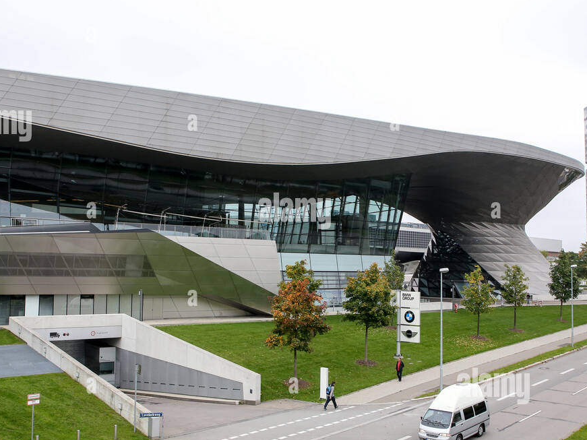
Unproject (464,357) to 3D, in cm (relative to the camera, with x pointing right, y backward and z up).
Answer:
(1045, -3316, -840)

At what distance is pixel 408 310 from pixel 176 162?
22.5 m

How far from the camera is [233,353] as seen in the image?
2937 centimetres

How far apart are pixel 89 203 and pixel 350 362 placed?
74.0 feet

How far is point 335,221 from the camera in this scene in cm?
5053

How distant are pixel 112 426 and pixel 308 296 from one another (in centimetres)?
1077

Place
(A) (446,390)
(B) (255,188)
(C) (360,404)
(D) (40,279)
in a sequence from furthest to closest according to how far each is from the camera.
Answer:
(B) (255,188) > (D) (40,279) > (C) (360,404) > (A) (446,390)

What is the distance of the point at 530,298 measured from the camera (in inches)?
2323

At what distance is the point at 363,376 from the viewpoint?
1105 inches

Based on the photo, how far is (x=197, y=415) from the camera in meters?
22.9

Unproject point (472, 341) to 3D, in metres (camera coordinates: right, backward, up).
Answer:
(12.27, -37.23, -8.32)

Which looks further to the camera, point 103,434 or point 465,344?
point 465,344

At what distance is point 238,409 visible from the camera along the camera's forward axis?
77.9 ft

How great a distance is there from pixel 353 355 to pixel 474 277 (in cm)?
1315

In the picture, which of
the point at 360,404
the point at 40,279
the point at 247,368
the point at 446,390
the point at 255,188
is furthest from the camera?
the point at 255,188

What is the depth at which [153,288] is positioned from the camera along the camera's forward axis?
1496 inches

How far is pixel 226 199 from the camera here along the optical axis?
4524 cm

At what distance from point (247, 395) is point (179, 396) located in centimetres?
452

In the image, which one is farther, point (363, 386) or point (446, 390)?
point (363, 386)

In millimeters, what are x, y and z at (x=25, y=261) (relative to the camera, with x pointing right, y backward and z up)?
(-15979, -32642, -2464)

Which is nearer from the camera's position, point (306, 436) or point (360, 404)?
point (306, 436)

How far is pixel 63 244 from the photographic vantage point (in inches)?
1299

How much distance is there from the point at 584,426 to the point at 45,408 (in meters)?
18.3
